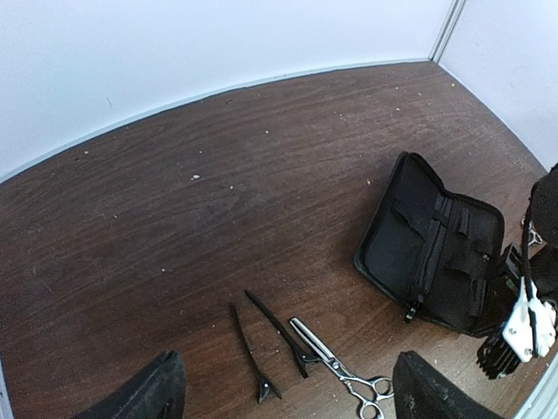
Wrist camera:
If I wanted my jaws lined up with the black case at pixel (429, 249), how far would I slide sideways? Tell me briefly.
19.4 centimetres right to line up with the black case.
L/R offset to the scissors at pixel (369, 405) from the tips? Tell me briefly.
Roughly 8.8 centimetres right.
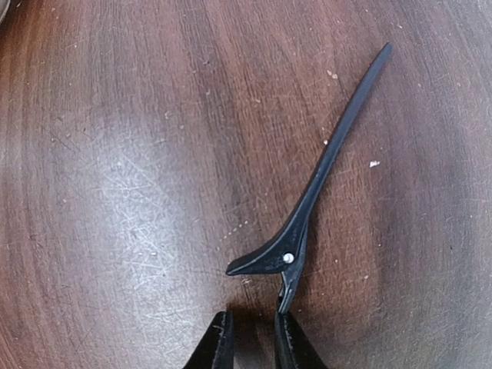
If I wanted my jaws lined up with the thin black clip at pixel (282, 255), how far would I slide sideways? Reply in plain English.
1.0 centimetres right to line up with the thin black clip at pixel (282, 255).
